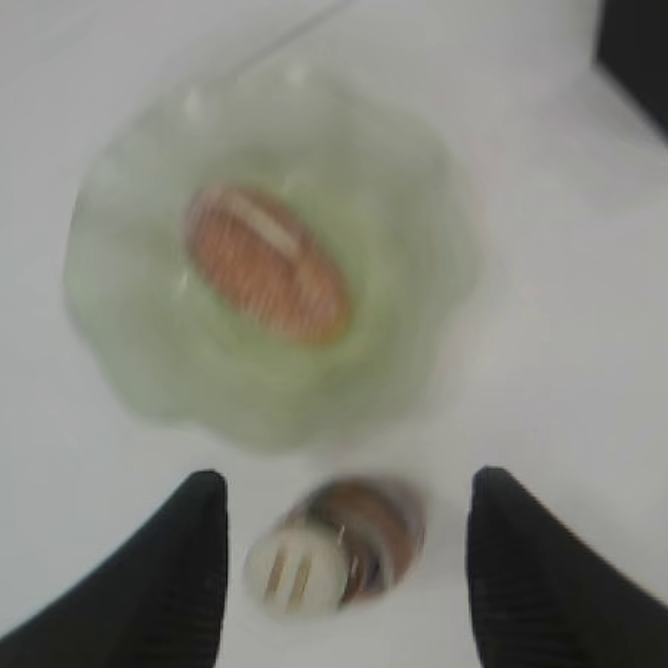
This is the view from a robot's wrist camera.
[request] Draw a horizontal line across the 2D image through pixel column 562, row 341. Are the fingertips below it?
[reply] Yes
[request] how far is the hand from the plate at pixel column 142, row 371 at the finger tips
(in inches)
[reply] Around 11.4 inches
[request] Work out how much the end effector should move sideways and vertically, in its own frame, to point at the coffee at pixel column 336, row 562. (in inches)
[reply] Left by 0.1 inches, down by 3.0 inches
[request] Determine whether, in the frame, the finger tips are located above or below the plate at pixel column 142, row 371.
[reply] Below
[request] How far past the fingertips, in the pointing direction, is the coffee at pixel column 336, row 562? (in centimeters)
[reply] Around 8.6 centimeters
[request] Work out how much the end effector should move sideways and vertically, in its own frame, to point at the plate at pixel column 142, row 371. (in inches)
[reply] Left by 4.2 inches, down by 3.4 inches
